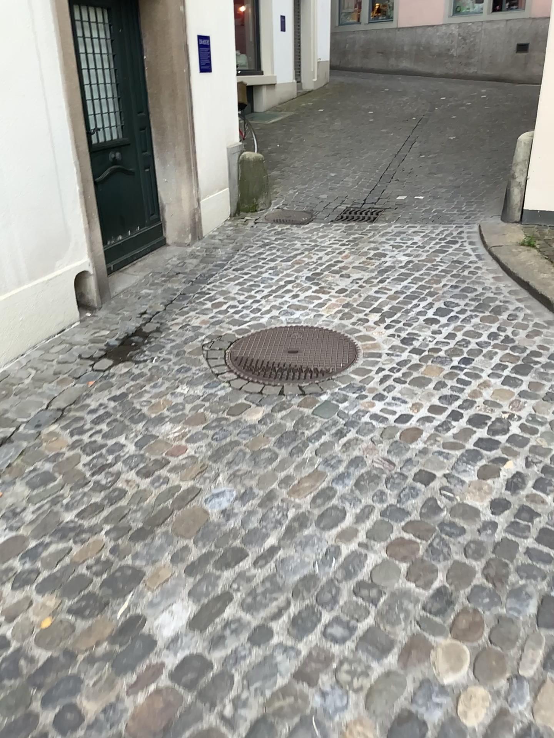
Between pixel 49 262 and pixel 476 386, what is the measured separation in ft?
7.94

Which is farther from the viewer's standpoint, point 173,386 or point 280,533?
point 173,386

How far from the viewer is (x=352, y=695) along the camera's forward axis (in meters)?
1.51

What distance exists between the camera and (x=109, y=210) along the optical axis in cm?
453

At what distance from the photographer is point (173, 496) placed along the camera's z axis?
2260 millimetres

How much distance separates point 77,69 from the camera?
412cm

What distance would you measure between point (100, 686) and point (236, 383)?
1.66 metres

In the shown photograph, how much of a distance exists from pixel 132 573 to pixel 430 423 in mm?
1365

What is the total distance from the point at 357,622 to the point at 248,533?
0.50m

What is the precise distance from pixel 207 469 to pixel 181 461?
0.13 metres

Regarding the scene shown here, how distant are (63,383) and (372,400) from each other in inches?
60.5

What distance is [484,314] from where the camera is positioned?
365 centimetres

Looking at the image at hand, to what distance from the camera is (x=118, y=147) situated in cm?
454

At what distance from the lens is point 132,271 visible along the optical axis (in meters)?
4.64

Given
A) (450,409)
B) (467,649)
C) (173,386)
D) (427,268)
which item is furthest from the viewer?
(427,268)

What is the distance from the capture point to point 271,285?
4.27 m

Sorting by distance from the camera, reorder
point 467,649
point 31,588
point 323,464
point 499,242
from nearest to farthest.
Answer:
1. point 467,649
2. point 31,588
3. point 323,464
4. point 499,242

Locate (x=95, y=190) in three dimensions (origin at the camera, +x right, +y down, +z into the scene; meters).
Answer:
(-1.30, -1.23, 4.40)

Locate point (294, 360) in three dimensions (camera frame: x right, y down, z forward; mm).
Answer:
(97, -3, 3207)

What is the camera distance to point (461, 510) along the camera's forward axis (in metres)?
2.11

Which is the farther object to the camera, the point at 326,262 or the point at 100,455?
the point at 326,262

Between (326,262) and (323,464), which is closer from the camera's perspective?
(323,464)

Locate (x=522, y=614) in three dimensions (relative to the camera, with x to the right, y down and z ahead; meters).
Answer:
(0.69, 0.71, 1.71)
